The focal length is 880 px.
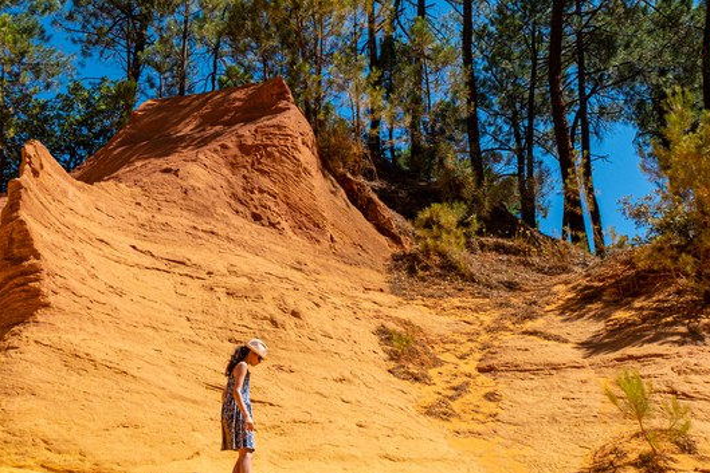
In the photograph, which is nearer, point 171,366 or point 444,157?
point 171,366

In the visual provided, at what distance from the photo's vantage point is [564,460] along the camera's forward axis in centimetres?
1030

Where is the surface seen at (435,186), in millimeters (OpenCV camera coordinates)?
(2096, -1345, 23978)

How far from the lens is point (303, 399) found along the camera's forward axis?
10.5 m

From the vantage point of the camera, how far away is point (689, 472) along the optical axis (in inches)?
377

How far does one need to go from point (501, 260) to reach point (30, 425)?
44.2ft

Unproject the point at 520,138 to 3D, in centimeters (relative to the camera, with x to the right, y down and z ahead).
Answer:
(575, -350, 3208)

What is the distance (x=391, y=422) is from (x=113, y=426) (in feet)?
11.5

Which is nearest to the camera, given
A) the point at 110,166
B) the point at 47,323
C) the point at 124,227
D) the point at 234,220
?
the point at 47,323

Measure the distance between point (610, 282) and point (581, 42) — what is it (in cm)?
1636

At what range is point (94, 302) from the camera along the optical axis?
10245 mm

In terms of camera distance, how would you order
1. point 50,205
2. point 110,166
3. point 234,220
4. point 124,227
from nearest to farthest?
1. point 50,205
2. point 124,227
3. point 234,220
4. point 110,166

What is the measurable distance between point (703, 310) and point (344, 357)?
518 centimetres

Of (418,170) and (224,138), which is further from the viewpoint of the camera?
(418,170)

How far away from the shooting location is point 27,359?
8.82 metres

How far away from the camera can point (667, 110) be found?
60.5 feet

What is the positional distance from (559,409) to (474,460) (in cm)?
177

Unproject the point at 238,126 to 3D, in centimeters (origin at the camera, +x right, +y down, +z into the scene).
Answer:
(-247, -233, 1848)

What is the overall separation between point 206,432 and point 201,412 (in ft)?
1.37

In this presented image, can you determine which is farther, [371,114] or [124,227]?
[371,114]

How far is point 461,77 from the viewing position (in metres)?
25.2

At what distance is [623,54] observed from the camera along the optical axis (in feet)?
102

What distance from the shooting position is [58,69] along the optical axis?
27.6 meters
